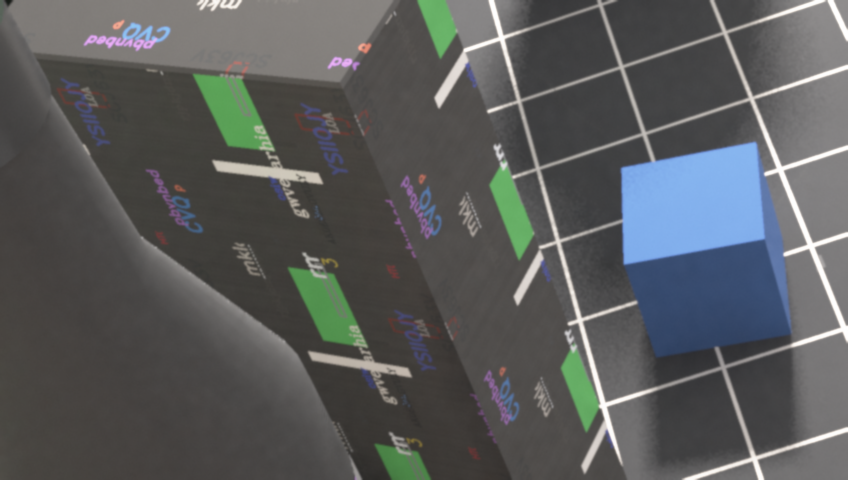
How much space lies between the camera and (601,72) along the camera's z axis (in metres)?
0.64

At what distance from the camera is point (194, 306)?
36.8cm

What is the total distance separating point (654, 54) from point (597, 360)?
0.11 m

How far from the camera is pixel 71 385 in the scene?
0.35 metres

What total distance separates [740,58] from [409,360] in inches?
7.92

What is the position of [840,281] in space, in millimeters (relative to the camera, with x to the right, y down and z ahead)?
(103, 10, 558)

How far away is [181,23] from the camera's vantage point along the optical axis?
435mm

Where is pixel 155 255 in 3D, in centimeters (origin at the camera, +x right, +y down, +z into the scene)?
(-4.3, 0.3, 36.6)

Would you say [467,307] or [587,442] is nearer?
[467,307]

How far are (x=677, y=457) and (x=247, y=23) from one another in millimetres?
169

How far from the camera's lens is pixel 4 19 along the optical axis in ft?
1.07

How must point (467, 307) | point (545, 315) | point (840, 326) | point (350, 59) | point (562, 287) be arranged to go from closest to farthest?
point (350, 59), point (467, 307), point (545, 315), point (840, 326), point (562, 287)

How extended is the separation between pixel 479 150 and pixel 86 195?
125 millimetres

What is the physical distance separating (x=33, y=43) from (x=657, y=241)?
0.17m

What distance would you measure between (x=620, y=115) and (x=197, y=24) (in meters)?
0.22

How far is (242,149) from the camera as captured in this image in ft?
1.43

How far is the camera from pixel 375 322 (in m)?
0.46

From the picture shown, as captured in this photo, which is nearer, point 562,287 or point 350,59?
point 350,59

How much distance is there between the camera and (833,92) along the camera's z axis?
60.7 cm

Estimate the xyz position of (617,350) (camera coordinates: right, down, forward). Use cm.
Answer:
(4.8, 2.8, 56.4)

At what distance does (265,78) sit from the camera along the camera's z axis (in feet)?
1.36

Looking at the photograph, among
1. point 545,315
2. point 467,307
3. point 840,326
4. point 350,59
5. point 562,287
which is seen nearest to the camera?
point 350,59
